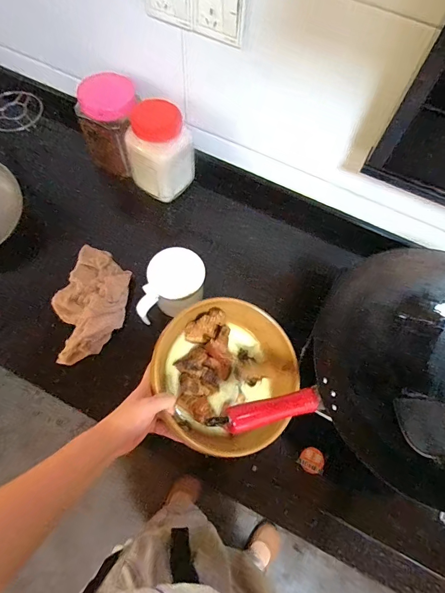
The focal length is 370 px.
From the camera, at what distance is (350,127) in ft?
2.15

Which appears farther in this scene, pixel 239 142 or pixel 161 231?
pixel 161 231

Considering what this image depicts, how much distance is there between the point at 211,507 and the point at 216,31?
4.360 ft

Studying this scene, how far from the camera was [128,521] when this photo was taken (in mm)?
1185

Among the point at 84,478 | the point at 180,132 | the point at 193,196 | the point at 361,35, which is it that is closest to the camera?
the point at 84,478

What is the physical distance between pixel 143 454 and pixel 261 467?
1.370ft

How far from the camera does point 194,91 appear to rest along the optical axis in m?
0.68

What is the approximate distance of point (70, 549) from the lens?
43.67 inches

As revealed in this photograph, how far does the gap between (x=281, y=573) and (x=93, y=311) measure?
115.5cm

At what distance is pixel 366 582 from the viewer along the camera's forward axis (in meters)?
1.21

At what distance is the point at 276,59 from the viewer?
1.944ft

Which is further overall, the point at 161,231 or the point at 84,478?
the point at 161,231

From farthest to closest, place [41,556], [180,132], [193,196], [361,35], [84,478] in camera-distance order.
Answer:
[41,556], [193,196], [180,132], [361,35], [84,478]

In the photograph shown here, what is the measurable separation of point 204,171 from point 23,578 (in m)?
1.22

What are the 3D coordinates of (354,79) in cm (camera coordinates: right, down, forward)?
(21.1, -34.8, 58.8)

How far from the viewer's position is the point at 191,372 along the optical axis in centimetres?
53.8

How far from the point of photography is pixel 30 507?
39.9 cm

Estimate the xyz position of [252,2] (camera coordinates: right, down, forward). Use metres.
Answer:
(0.043, -0.416, 0.518)

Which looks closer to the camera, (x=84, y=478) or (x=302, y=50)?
(x=84, y=478)

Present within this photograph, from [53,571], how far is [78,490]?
933 millimetres

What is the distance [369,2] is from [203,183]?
0.42 meters

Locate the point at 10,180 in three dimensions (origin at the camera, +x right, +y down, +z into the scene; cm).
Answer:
(-41.4, -22.6, 71.5)

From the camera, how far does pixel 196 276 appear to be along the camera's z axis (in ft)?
2.05
